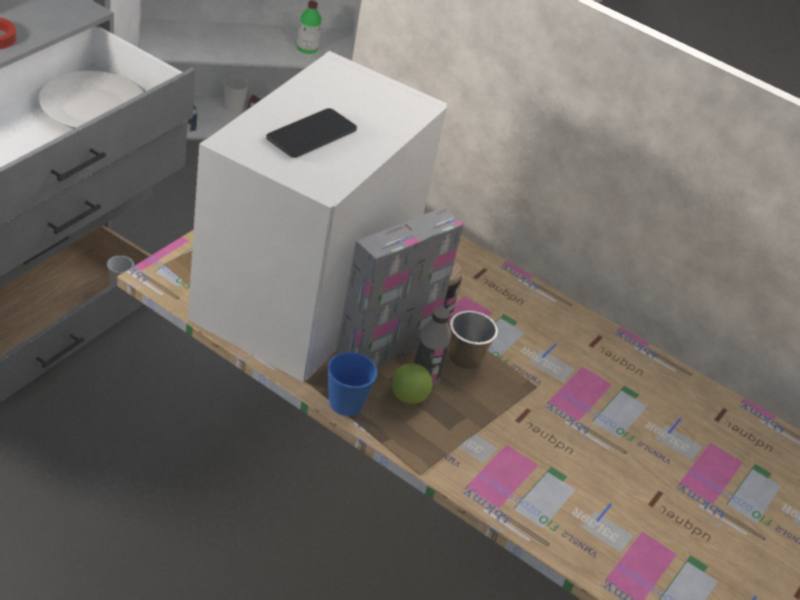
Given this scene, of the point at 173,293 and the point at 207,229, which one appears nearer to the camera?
the point at 207,229

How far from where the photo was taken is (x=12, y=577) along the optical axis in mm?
2607

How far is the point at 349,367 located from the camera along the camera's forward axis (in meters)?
2.205

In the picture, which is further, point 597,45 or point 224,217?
point 597,45

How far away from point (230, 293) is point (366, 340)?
25.6 cm

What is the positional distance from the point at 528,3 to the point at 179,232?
1492 millimetres

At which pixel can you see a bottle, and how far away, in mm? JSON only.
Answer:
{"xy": [434, 344], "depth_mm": 2207}

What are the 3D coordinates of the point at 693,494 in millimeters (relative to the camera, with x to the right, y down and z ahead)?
(520, 344, 2192)

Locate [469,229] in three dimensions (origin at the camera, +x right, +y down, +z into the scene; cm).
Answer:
(15.4, -15.7, 274.9)

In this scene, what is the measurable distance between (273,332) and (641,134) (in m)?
0.800

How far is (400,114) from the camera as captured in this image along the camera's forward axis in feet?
7.252

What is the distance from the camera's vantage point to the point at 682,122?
2304 millimetres

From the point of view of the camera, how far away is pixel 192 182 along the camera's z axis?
370.8cm

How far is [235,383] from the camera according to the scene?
3.126 m

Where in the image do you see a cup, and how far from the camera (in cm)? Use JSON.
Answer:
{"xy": [350, 382], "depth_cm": 222.3}

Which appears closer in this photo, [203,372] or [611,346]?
[611,346]

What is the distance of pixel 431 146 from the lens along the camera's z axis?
227.6cm

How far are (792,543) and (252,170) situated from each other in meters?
1.124

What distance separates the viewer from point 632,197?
245.0cm
